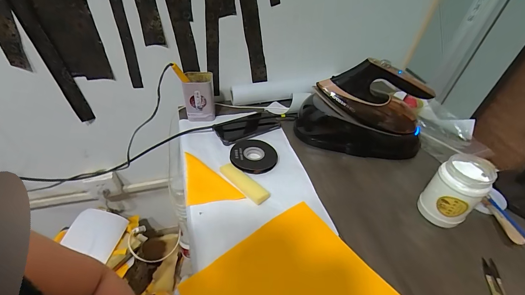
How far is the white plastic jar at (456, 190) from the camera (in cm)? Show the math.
Opposite edges: (479, 157), (433, 224)
Physical size across the view ≈ 14.8 cm
Apparent size = √((479 − 433)² + (224 − 157)²) = 81 px
Focal length ≈ 260 px
Depth = focal length × physical size ÷ apparent size = 260 × 14.8 ÷ 81 = 47.5 cm
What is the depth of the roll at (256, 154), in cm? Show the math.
Opposite edges: (229, 156), (278, 156)
Physical size across the view ≈ 11.2 cm
Apparent size = 278 − 229 = 49 px
Depth = focal length × physical size ÷ apparent size = 260 × 11.2 ÷ 49 = 59.4 cm
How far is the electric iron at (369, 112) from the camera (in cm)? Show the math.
Opposite edges: (298, 110), (420, 145)
Physical size across the view ≈ 29.8 cm
Apparent size = √((420 − 298)² + (145 − 110)²) = 127 px
Depth = focal length × physical size ÷ apparent size = 260 × 29.8 ÷ 127 = 61.0 cm
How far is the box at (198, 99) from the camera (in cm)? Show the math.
Opposite edges: (196, 71), (200, 121)
Physical size across the view ≈ 13.4 cm
Apparent size = √((200 − 196)² + (121 − 71)²) = 50 px
Depth = focal length × physical size ÷ apparent size = 260 × 13.4 ÷ 50 = 69.7 cm
